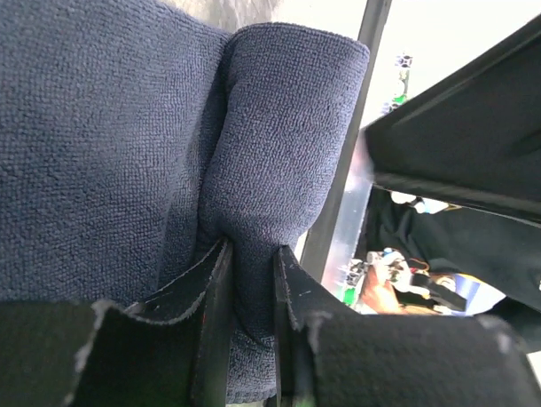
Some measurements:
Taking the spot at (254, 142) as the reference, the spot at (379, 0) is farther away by 267 mm.
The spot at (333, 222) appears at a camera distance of 441 mm.
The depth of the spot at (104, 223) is 95 mm.
